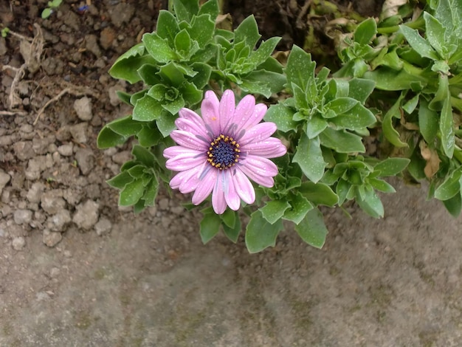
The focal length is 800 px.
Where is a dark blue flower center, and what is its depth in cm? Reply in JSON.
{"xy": [223, 152], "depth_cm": 39.7}
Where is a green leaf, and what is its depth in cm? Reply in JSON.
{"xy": [447, 128], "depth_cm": 42.3}
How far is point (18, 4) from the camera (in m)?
0.527
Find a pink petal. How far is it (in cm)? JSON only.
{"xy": [266, 148], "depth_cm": 38.8}
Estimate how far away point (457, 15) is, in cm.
43.1
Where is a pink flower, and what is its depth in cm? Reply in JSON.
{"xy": [223, 150], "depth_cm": 39.7}
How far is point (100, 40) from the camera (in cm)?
53.2
